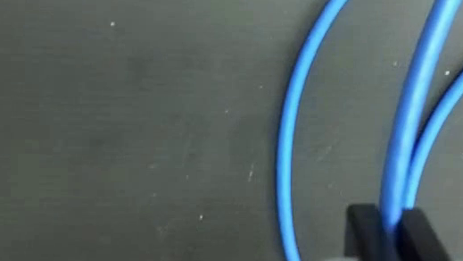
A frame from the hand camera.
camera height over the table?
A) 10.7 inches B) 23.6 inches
A
